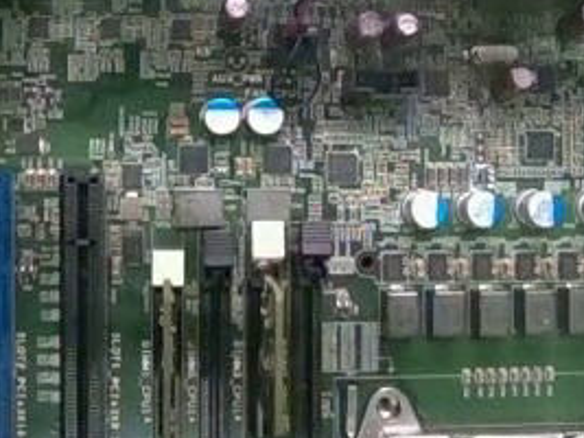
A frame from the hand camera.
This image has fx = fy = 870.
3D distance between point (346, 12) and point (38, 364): 10.4 cm
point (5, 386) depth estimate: 18.7 cm
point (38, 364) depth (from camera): 19.1 cm
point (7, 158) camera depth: 18.7 cm
